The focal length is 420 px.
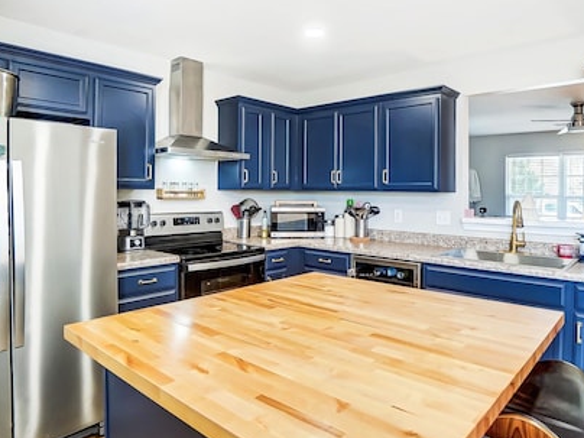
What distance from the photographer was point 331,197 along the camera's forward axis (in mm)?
4577

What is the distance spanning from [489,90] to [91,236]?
313 cm

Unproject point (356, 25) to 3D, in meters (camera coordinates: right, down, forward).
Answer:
(0.44, -1.31, 2.74)

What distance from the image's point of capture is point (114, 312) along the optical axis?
255cm

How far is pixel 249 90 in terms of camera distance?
4254mm

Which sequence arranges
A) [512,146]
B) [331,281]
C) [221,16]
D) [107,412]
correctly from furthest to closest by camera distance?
[512,146]
[221,16]
[331,281]
[107,412]

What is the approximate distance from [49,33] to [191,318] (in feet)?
8.28

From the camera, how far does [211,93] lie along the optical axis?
393 centimetres

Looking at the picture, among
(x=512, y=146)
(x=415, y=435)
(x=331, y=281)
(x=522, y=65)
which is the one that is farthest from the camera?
(x=512, y=146)

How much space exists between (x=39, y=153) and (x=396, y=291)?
194cm

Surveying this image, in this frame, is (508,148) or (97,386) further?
(508,148)

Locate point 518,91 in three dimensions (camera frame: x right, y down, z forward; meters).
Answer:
(1.84, -1.03, 3.24)

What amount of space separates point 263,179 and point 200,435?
3089mm

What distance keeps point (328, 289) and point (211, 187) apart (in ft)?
7.57

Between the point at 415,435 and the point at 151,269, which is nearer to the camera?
the point at 415,435

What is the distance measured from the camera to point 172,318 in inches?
61.0

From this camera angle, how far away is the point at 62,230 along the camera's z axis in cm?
233

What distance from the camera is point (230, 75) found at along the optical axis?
4016 millimetres

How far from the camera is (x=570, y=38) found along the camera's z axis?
2867mm

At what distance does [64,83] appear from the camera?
280 cm

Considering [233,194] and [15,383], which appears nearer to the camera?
[15,383]

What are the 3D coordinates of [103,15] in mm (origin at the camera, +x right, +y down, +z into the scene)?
(-1196, -1304, 2667)

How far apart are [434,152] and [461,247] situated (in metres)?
0.85
